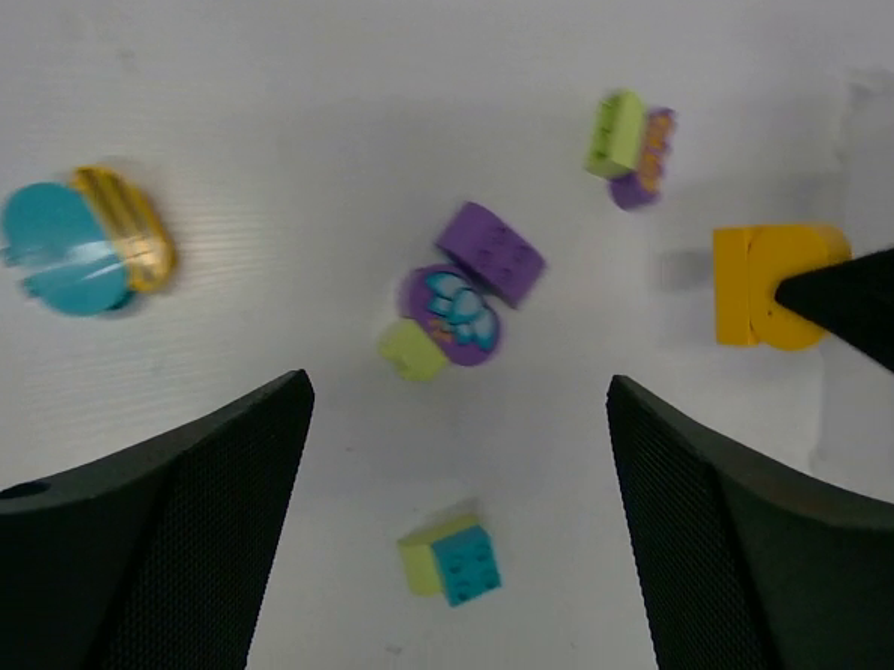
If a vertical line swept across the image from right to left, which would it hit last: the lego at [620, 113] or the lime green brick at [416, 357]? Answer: The lime green brick.
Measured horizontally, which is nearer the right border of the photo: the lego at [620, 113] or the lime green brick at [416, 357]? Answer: The lego.
